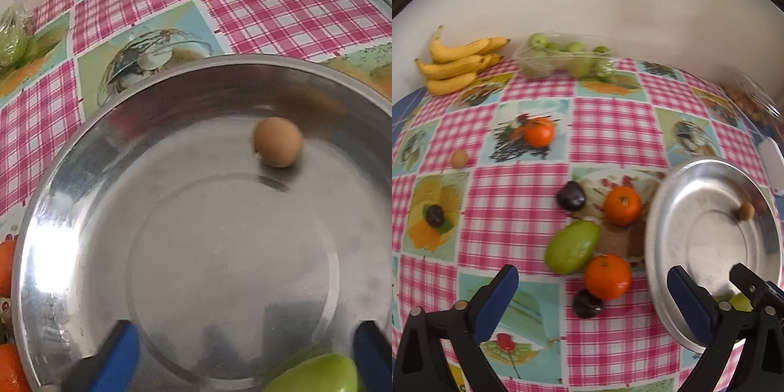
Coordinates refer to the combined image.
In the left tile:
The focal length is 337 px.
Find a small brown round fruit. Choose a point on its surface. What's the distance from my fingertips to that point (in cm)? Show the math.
Where the fingertips would meet: pixel (246, 329), depth ≈ 12.9 cm
Small brown round fruit: pixel (278, 142), depth ≈ 16.5 cm
Forward = object depth - fingertip depth = 16.5 - 12.9 = 3.6 cm
Right of the fingertips ≈ 1.7 cm
Down from the fingertips ≈ -8.4 cm
Total distance = sqrt(forward^2 + right^2 + down^2) = sqrt(3.6^2 + 1.7^2 + (-8.4)^2) = 9.3 cm
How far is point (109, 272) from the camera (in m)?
0.181
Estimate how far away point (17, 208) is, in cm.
21.0
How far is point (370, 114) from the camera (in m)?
0.150
